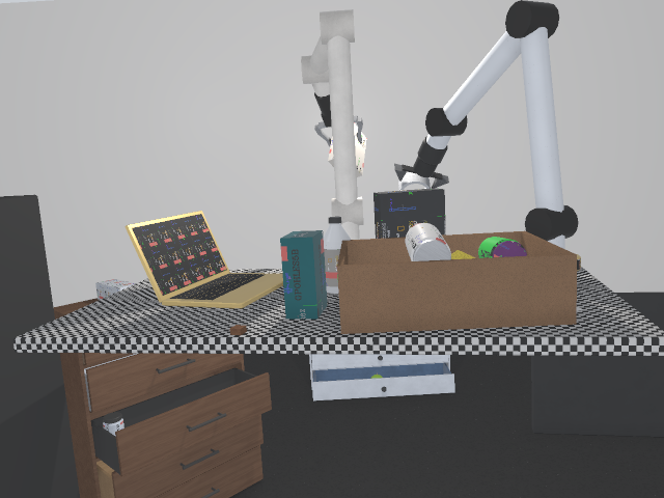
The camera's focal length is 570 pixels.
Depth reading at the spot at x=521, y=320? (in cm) Close to 97 cm.
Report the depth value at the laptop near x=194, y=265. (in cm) The depth is 142 cm.
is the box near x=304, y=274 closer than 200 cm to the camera yes
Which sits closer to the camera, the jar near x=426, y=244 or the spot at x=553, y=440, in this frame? Closer: the jar near x=426, y=244
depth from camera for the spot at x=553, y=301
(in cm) Roughly 96 cm.
